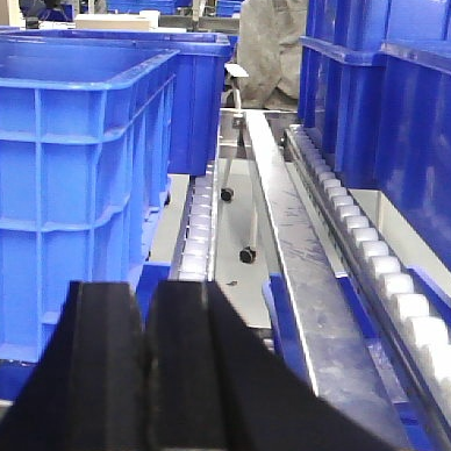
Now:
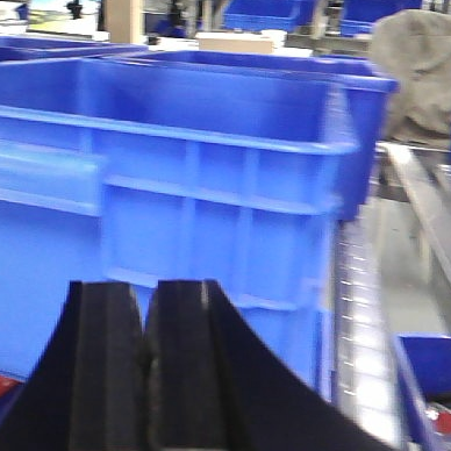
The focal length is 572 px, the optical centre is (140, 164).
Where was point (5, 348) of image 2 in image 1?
out of view
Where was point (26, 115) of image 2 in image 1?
out of view
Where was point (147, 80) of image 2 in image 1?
[0, 55]
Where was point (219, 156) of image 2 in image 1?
[11, 99]
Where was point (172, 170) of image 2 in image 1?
out of view
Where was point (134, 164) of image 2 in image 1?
out of view
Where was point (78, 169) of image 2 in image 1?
out of view
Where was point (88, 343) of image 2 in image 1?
on the gripper
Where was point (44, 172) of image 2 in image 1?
out of view
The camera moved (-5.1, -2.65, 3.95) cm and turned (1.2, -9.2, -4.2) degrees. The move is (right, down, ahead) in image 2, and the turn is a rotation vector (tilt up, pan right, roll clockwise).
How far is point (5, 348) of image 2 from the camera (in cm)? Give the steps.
In image 1: out of view, so can't triangulate
Depth ≈ 33.2 cm
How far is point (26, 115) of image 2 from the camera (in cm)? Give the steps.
In image 1: out of view, so can't triangulate
Depth ≈ 27.7 cm
